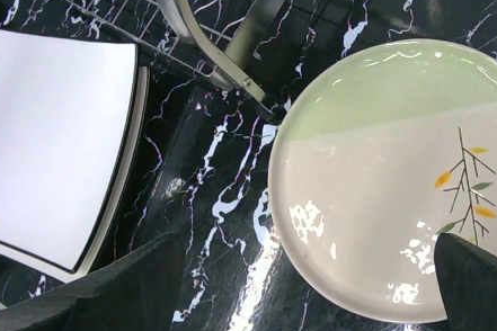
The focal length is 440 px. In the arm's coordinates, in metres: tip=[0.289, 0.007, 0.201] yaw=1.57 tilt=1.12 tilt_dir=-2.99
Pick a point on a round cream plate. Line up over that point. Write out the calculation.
Round cream plate: pixel (417, 140)
Going straight down, the gripper lands at: (387, 268)
Offset right in the picture ≈ 0.027 m
Offset up in the picture ≈ 0.094 m
Picture right, in the arm's axes = (cos(yaw), sin(yaw)) = (cos(1.57), sin(1.57)) = (0.001, 1.000)
Picture up, in the arm's axes = (-sin(yaw), cos(yaw)) = (-1.000, 0.001)
Move = offset right × picture right + offset up × picture up = 0.027 × (0.001, 1.000) + 0.094 × (-1.000, 0.001) = (-0.094, 0.027) m
New position = tip + move = (0.289, 0.007) + (-0.094, 0.027) = (0.195, 0.034) m
Length of the move = √((-0.094)² + 0.027²) = 0.098 m
Lined up before the move (within 0.02 m)? 0.098 ≥ 0.02, so no
